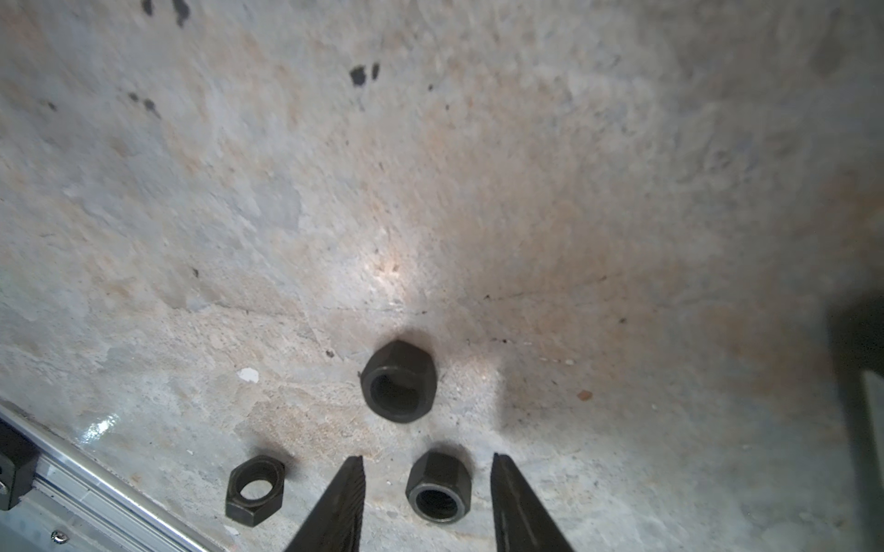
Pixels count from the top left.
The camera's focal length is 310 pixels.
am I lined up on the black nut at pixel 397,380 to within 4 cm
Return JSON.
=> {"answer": true}
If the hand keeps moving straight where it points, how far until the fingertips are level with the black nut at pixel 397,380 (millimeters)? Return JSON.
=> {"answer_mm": 18}
